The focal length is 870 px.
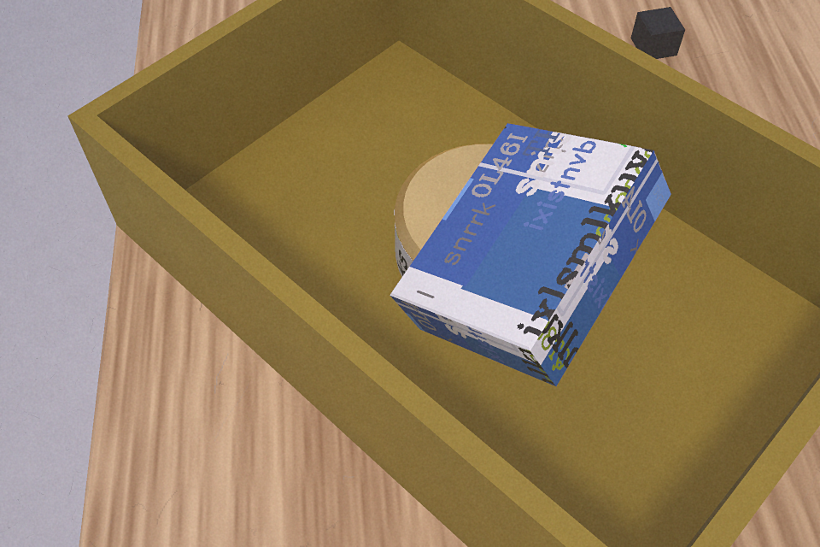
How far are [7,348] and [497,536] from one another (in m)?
1.030

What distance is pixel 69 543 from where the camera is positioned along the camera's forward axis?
1.011m

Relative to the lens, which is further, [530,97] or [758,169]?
[530,97]

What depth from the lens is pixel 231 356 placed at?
0.385 meters

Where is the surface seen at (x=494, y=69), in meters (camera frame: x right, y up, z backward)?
(0.044, 0.107, -0.456)

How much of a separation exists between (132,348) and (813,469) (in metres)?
0.294

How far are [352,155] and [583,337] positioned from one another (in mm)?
183

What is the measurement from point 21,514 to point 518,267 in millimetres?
920

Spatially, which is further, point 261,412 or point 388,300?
point 388,300

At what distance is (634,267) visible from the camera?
0.409 m

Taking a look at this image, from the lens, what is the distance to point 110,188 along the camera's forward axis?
390mm

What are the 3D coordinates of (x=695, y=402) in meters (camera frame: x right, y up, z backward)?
(0.121, -0.055, -0.368)

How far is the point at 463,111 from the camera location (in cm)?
46.8

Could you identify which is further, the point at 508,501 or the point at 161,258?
the point at 161,258

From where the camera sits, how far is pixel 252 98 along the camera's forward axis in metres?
0.434

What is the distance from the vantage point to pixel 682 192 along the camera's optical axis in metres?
0.413

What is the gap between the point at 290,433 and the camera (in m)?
0.364
